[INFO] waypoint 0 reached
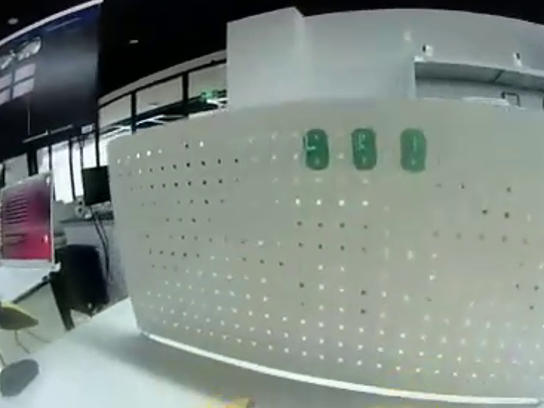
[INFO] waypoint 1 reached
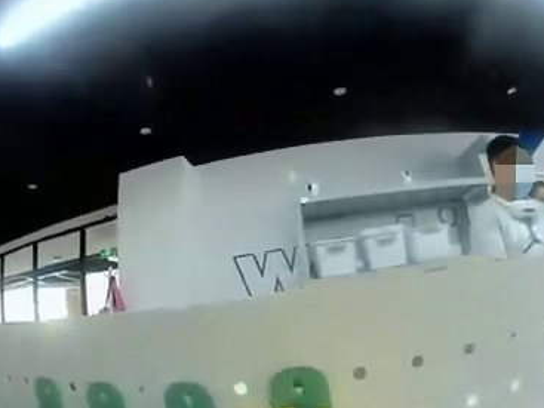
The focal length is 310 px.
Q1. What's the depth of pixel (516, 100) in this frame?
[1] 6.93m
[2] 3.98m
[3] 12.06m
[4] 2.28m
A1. [4]

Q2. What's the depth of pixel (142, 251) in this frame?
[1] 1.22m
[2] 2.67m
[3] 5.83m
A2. [2]

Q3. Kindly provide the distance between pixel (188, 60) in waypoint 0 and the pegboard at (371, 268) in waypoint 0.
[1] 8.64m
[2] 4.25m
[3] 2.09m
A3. [2]

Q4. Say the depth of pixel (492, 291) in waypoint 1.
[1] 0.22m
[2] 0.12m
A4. [2]

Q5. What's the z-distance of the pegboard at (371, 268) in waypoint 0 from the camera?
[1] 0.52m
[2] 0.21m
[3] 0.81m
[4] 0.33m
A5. [4]

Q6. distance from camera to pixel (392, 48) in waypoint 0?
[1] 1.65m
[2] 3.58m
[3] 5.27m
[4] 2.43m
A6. [4]

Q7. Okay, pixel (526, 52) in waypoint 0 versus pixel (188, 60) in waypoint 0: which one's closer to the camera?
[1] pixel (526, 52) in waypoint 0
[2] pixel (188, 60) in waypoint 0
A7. [1]

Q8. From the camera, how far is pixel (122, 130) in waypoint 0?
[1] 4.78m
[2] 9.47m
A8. [1]

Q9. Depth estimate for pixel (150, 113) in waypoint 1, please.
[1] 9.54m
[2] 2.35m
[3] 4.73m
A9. [2]

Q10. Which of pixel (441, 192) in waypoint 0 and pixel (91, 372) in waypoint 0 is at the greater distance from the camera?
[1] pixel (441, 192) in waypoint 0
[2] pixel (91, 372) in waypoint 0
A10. [2]

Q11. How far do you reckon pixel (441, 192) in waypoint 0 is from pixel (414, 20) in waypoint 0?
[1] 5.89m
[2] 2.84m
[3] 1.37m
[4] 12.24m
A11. [2]

